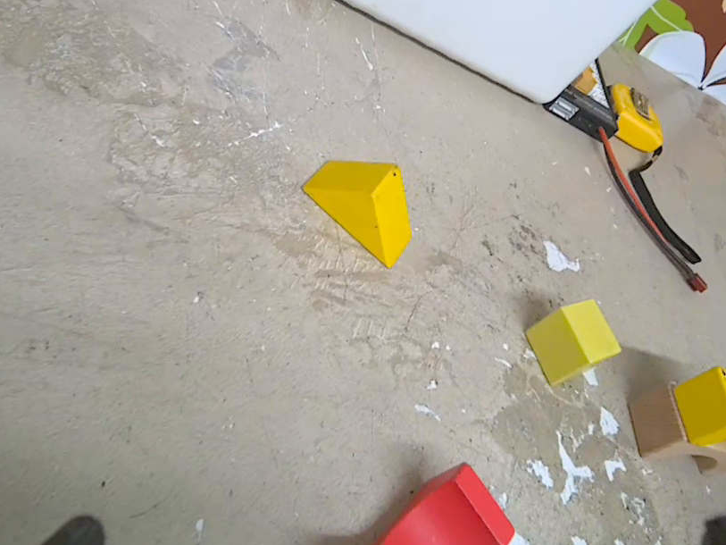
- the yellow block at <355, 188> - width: 38 mm.
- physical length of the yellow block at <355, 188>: 54 mm.
